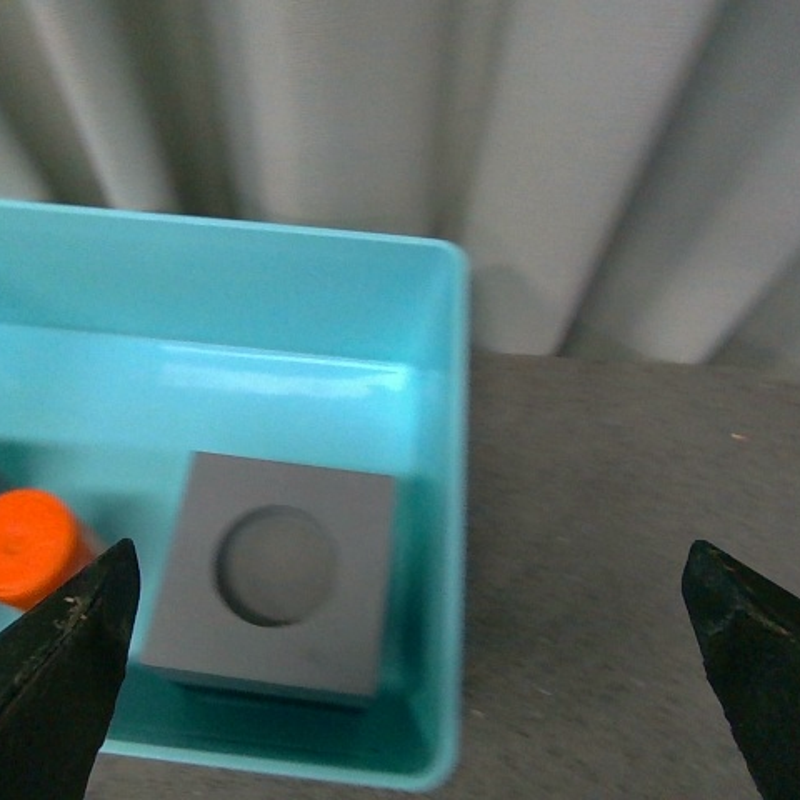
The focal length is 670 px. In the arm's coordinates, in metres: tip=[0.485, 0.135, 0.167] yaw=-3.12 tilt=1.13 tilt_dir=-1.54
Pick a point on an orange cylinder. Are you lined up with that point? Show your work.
Orange cylinder: pixel (17, 544)
Going straight down, the gripper lands at: (363, 762)
Gap right in the image ≈ -0.142 m
Gap up in the image ≈ 0.066 m
Image right, in the arm's axes = (cos(yaw), sin(yaw)) = (cos(-3.12), sin(-3.12)) = (-1.000, -0.022)
Image up, in the arm's axes = (-sin(yaw), cos(yaw)) = (0.022, -1.000)
Move = gap right · image right + gap up · image up = -0.142 · (-1.000, -0.022) + 0.066 · (0.022, -1.000) = (0.143, -0.063) m
New position = tip + move = (0.485, 0.135) + (0.143, -0.063) = (0.628, 0.072) m
Length of the move = √(0.143² + (-0.063)²) = 0.156 m
Lined up (within 0.02 m)? 0.156 ≥ 0.02, so no
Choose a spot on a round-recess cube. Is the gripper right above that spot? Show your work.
Round-recess cube: pixel (284, 575)
Going straight down, the gripper lands at: (363, 762)
Gap right in the image ≈ -0.034 m
Gap up in the image ≈ 0.060 m
Image right, in the arm's axes = (cos(yaw), sin(yaw)) = (cos(-3.12), sin(-3.12)) = (-1.000, -0.022)
Image up, in the arm's axes = (-sin(yaw), cos(yaw)) = (0.022, -1.000)
Move = gap right · image right + gap up · image up = -0.034 · (-1.000, -0.022) + 0.060 · (0.022, -1.000) = (0.035, -0.059) m
New position = tip + move = (0.485, 0.135) + (0.035, -0.059) = (0.520, 0.076) m
Length of the move = √(0.035² + (-0.059)²) = 0.069 m
Lined up (within 0.02 m)? 0.069 ≥ 0.02, so no
